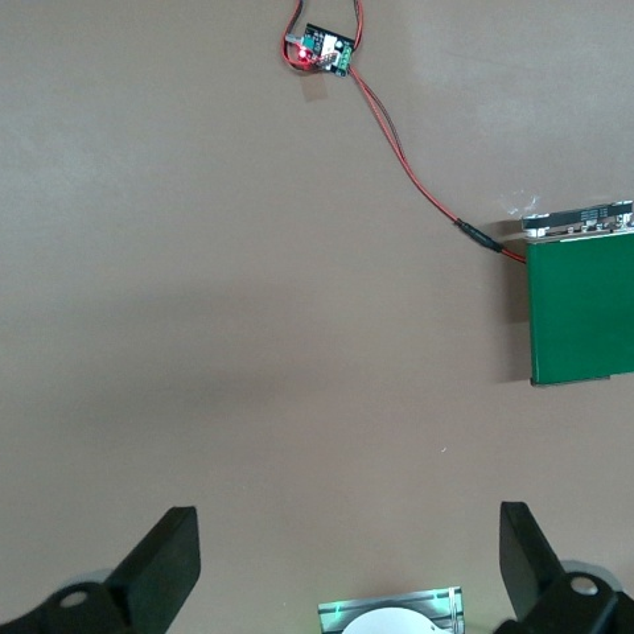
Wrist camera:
Q1. How much does the small circuit board seen at (329, 46) measure along its longest side?
A1. About 1.9 inches.

Q2. How wide is the small circuit board seen at (329, 46), so I know how far to open the claw?
A2. Approximately 1.3 inches.

Q3. What depth would a depth sensor at the camera report for the small circuit board seen at (329, 46)?
A3. Looks like 19.5 inches.

